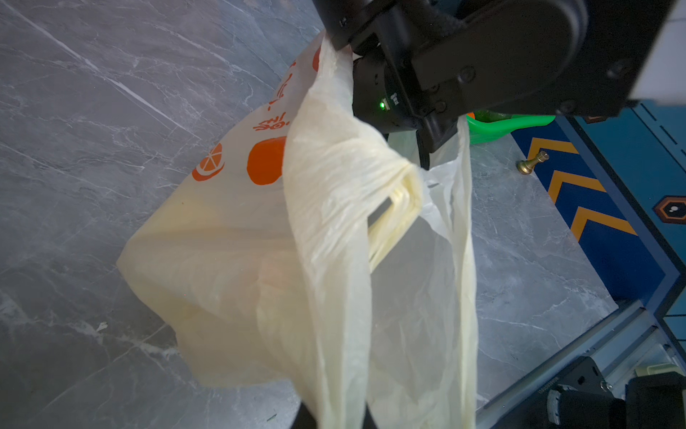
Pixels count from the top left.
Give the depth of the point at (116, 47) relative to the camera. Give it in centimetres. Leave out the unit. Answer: 30.9
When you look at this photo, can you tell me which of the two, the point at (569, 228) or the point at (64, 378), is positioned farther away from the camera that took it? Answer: point at (569, 228)
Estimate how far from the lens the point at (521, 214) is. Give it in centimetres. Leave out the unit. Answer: 45.4
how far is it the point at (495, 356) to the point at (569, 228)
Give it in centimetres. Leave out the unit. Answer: 33.4
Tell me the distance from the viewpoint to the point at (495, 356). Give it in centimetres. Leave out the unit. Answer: 32.8
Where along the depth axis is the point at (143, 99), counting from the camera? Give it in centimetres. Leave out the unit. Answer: 29.5
